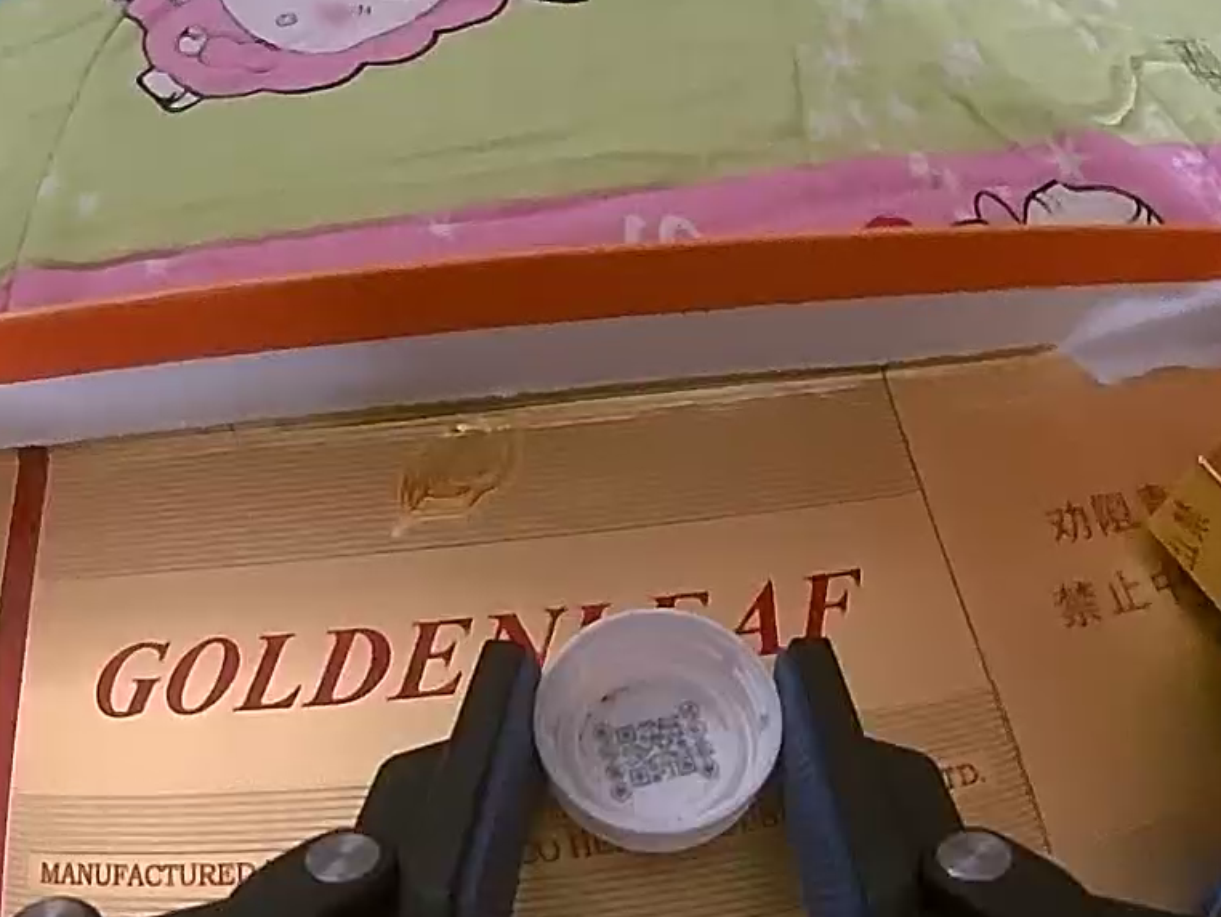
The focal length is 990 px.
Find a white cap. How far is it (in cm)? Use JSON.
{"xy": [657, 715], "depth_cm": 11.8}
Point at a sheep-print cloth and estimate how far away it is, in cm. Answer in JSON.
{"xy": [479, 7], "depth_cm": 22.6}
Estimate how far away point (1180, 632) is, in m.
0.141
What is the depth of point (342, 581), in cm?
13.7
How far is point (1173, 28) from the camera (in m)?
0.262
